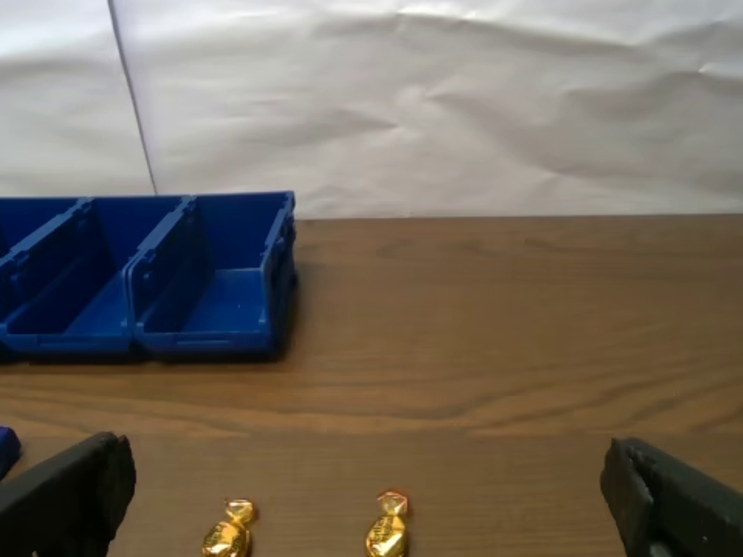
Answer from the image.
Is the end effector offset to the right relative to the blue tray at pixel (47, 276)? Answer in JSON.
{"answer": true}

Is a 660 mm forward movement of the gripper going to overshoot the blue tray at pixel (47, 276) with the fingertips? Answer in JSON.
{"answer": true}

